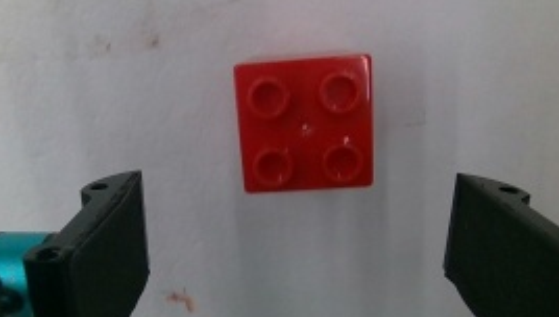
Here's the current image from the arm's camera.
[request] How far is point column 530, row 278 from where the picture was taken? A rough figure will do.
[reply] About 3 inches
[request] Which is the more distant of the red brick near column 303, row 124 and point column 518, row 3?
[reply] Point column 518, row 3
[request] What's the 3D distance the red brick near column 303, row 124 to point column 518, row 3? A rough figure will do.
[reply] About 3 inches
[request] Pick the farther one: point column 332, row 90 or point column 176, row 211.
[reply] Point column 176, row 211
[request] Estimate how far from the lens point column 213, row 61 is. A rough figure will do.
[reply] About 6 inches
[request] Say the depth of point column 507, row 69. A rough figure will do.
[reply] About 6 inches
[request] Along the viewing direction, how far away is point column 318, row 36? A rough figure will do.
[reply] About 6 inches
